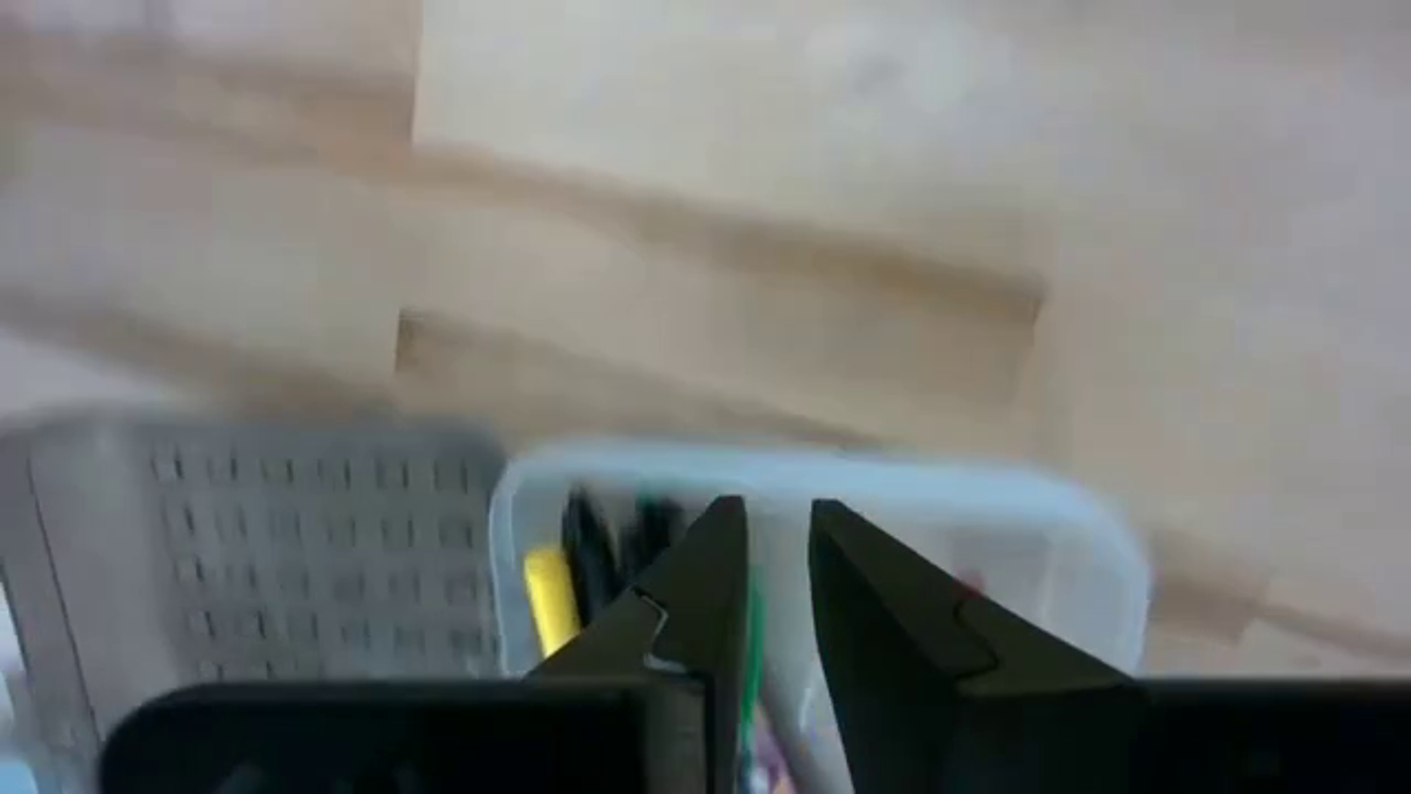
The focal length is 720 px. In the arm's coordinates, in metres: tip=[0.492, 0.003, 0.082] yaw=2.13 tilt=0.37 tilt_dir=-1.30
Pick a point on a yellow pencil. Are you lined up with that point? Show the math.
Yellow pencil: pixel (547, 596)
Where the gripper would land: (853, 418)
Offset right in the image ≈ -0.059 m
Offset up in the image ≈ -0.035 m
Image right, in the arm's axes = (cos(yaw), sin(yaw)) = (cos(2.13), sin(2.13)) = (-0.531, 0.848)
Image up, in the arm's axes = (-sin(yaw), cos(yaw)) = (-0.848, -0.531)
Move = offset right · image right + offset up · image up = -0.059 · (-0.531, 0.848) + (-0.035) · (-0.848, -0.531) = (0.061, -0.031) m
Goal = tip + move = (0.492, 0.003) + (0.061, -0.031) = (0.553, -0.028) m
Distance to move = √(0.061² + (-0.031)²) = 0.068 m
Lined up (within 0.02 m)? 0.068 ≥ 0.02, so no
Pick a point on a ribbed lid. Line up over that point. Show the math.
Ribbed lid: pixel (311, 554)
Where the gripper would land: (853, 418)
Offset right in the image ≈ -0.150 m
Offset up in the image ≈ -0.047 m
Image right, in the arm's axes = (cos(yaw), sin(yaw)) = (cos(2.13), sin(2.13)) = (-0.531, 0.848)
Image up, in the arm's axes = (-sin(yaw), cos(yaw)) = (-0.848, -0.531)
Move = offset right · image right + offset up · image up = -0.150 · (-0.531, 0.848) + (-0.047) · (-0.848, -0.531) = (0.120, -0.102) m
Goal = tip + move = (0.492, 0.003) + (0.120, -0.102) = (0.612, -0.099) m
Distance to move = √(0.120² + (-0.102)²) = 0.157 m
Lined up already (within 0.02 m)? 0.157 ≥ 0.02, so no
